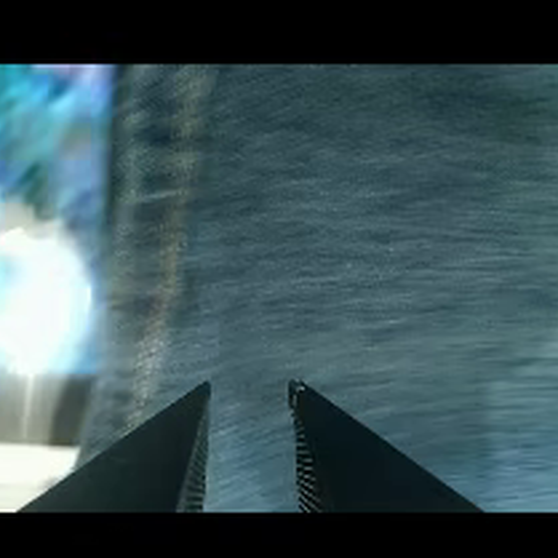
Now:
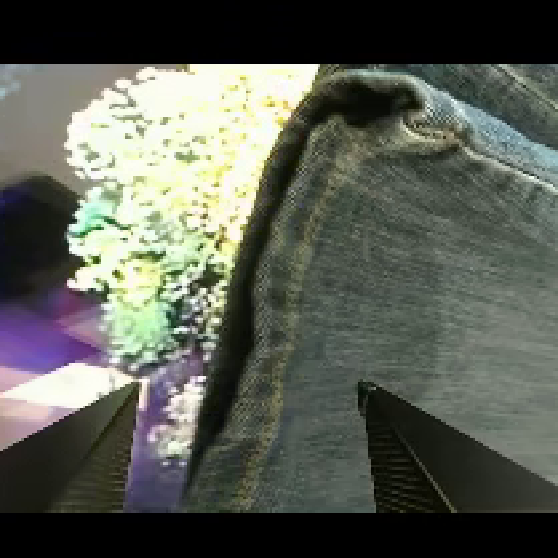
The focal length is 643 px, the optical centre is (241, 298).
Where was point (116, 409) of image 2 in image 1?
on the gripper
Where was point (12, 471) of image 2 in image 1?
on the gripper
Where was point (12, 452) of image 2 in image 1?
on the gripper
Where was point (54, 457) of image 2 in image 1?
on the gripper
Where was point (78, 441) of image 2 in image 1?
on the gripper
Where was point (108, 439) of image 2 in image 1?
on the gripper
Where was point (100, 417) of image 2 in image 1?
on the gripper
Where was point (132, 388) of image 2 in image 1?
on the gripper
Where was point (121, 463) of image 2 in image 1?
on the gripper
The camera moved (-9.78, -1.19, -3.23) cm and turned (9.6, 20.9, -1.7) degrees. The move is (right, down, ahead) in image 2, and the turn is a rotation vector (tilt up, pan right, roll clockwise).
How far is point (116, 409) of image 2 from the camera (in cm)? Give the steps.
Same point in image 1: it moves with the camera, so can't triangulate
Estimated depth ≈ 14.3 cm
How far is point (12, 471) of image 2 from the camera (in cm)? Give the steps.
Same point in image 1: it moves with the camera, so can't triangulate
Estimated depth ≈ 11.0 cm
